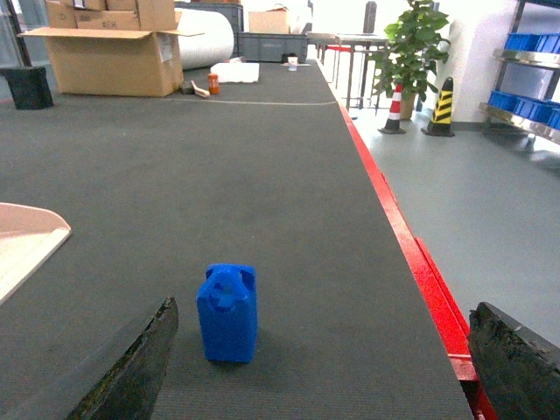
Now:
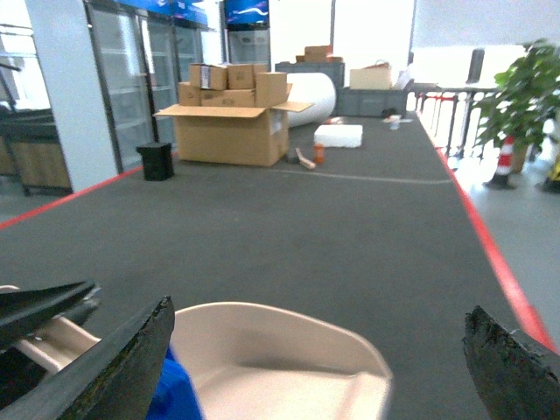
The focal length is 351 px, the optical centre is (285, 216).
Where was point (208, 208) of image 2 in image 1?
[94, 128]
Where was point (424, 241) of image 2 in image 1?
[305, 141]
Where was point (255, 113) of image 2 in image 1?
[139, 35]
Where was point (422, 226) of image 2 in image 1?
[305, 131]
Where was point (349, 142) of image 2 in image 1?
[246, 77]
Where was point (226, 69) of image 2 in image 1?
out of view
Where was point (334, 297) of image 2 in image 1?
[218, 179]
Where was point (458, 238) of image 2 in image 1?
[335, 138]
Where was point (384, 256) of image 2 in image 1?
[268, 152]
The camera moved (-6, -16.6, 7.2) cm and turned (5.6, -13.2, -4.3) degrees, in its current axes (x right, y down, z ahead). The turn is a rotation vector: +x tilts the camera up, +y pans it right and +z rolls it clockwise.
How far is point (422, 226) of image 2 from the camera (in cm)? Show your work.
Same point in image 1: (305, 131)
Lens distortion: small
Corrected for the turn = (305, 131) rotated by (-5.6, 13.2, 4.3) degrees = (393, 169)
Disparity in y = 169 - 226 = -57 px
Pixels from centre = 169 - 216 = -47 px
Depth = (focal length * move down - pixels from centre * move ahead) / disparity = (351 * (-16.6) - (-47) * 7.2) / (-57) = (-5826.6 - (-338.4)) / (-57) = -5488.2 / (-57) = 96.3 cm
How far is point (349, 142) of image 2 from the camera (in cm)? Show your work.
Same point in image 1: (246, 77)
Lens distortion: small
Corrected for the turn = (246, 77) rotated by (-5.6, 13.2, 4.3) degrees = (336, 115)
Disparity in y = 115 - 142 = -27 px
Pixels from centre = 115 - 216 = -101 px
Depth = (focal length * move down - pixels from centre * move ahead) / disparity = (351 * (-16.6) - (-101) * 7.2) / (-27) = (-5826.6 - (-727.2)) / (-27) = -5099.4 / (-27) = 188.9 cm
